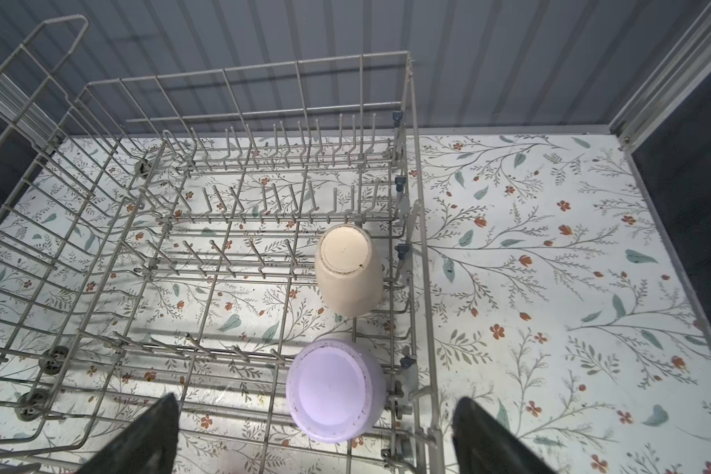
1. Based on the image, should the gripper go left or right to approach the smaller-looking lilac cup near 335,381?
Right.
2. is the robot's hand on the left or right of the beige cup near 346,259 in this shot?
Left.
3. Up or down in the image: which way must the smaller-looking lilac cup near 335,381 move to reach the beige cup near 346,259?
Up.
